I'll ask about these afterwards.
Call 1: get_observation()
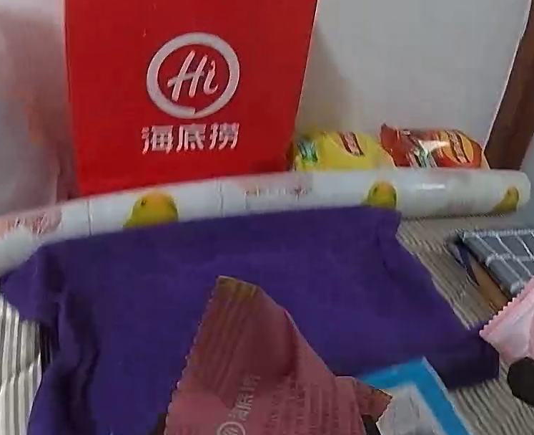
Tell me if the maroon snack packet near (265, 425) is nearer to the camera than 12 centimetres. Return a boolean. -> True
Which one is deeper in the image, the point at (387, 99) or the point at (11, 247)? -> The point at (387, 99)
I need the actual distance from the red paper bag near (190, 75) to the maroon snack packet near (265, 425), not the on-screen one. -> About 35.5 centimetres
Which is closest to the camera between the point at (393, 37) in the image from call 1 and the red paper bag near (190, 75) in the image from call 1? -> The red paper bag near (190, 75) in the image from call 1
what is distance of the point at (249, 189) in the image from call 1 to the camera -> About 42.4 centimetres
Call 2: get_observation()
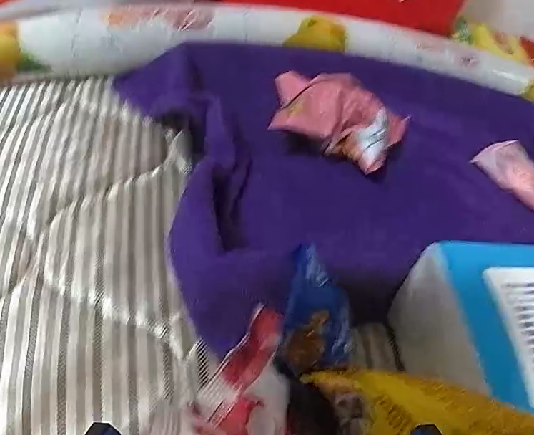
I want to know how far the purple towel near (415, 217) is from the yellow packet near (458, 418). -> About 16.4 centimetres
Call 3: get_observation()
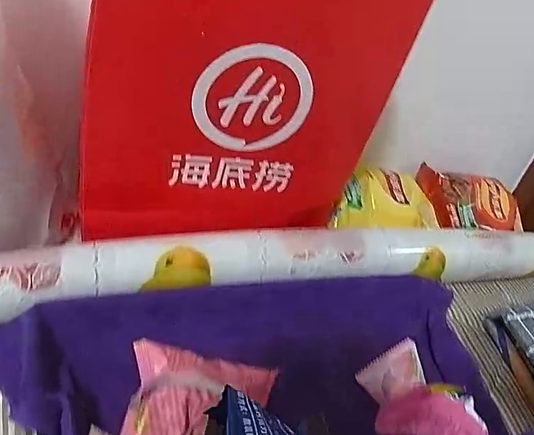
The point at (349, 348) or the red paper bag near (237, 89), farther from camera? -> The point at (349, 348)
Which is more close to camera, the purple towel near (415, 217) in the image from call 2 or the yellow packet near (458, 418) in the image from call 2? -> The yellow packet
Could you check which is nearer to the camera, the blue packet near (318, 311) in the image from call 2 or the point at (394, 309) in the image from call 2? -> The blue packet near (318, 311) in the image from call 2
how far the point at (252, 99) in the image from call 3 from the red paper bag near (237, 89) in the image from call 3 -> About 1.4 centimetres
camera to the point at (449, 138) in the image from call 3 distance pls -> About 57.7 centimetres
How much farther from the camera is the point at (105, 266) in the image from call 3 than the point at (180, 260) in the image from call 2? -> 10.2 centimetres
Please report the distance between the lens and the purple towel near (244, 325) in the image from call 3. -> About 32.4 centimetres
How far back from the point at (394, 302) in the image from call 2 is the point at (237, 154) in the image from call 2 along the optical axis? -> About 4.8 centimetres
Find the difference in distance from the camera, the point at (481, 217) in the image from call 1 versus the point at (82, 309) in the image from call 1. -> About 25.0 centimetres
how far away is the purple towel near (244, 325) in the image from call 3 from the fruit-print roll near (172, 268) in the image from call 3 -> About 7.3 centimetres
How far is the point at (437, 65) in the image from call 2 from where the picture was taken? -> About 35.7 centimetres
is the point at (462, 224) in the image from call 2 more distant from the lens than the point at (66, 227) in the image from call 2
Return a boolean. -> True
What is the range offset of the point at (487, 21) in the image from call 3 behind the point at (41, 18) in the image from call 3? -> About 15.1 centimetres
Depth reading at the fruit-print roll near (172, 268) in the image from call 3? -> About 29.6 centimetres
